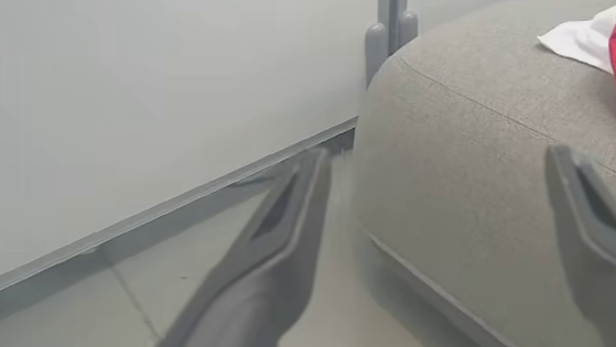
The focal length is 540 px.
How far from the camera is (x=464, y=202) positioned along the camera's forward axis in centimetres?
48.6

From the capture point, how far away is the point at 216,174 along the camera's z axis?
82.6cm

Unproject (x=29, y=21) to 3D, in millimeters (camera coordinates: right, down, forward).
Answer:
(-266, -150, 589)

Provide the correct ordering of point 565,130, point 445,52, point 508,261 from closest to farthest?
point 565,130
point 508,261
point 445,52

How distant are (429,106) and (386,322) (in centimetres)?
31.6

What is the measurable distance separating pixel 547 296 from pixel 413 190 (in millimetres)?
168

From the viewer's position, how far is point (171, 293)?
768mm

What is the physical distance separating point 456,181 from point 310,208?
412mm

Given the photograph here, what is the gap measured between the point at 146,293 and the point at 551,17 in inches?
23.97

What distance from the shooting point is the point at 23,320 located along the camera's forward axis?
29.84 inches

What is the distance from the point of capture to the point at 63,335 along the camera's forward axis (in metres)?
0.734

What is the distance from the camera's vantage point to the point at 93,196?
0.729 m

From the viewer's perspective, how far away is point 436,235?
536 mm

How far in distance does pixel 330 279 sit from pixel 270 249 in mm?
685

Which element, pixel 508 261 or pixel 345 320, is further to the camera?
pixel 345 320

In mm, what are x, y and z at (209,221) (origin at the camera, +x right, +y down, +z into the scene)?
(-138, 70, 871)

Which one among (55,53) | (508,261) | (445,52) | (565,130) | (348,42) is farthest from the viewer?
(348,42)

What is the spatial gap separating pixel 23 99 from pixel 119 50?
0.104 meters

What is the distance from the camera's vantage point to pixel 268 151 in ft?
2.841

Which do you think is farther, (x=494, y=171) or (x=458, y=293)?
(x=458, y=293)

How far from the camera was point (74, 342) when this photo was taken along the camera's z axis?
72.5 cm

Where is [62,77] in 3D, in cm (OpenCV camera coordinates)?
(-25.2, -10.3, 63.5)

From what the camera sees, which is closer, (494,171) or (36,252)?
(494,171)
